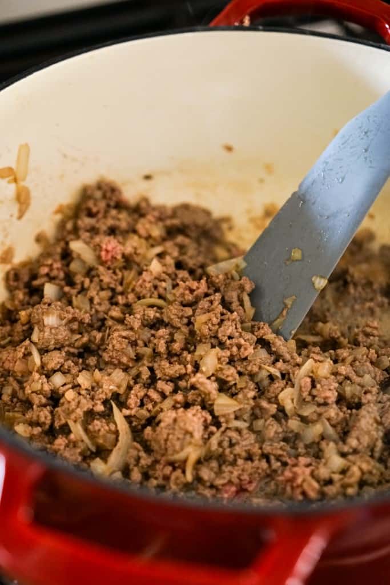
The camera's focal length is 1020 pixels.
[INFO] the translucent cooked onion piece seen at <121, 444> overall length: 4 cm.
